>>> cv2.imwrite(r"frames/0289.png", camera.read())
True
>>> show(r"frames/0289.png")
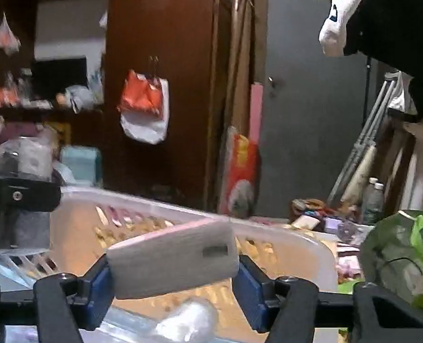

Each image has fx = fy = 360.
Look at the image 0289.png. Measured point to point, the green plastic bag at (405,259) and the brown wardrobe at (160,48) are 6.6 feet apart.
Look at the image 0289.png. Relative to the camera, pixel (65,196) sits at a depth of 1.2 feet.
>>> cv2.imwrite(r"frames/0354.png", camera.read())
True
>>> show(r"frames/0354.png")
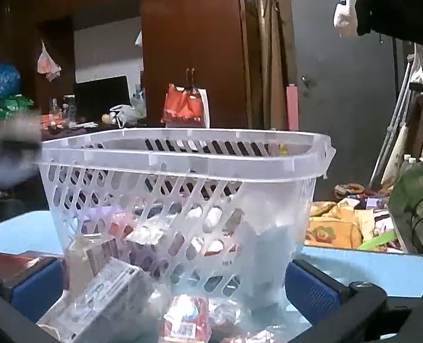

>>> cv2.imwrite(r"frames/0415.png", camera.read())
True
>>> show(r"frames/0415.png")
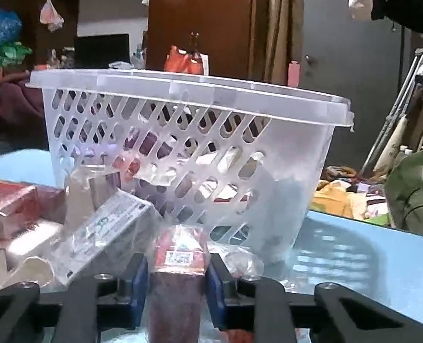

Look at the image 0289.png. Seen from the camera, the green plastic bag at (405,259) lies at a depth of 2.7 feet.
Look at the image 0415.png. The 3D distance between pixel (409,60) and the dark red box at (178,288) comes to 9.1 feet.
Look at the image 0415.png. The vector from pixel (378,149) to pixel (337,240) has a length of 5.2 feet.
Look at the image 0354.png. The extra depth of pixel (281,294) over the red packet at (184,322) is 0.4 feet.
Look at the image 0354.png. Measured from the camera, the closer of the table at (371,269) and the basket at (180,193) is the basket.
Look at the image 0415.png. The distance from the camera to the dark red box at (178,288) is 0.4 feet.
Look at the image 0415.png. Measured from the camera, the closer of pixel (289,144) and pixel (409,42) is pixel (289,144).
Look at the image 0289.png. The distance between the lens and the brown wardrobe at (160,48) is 7.6 feet.
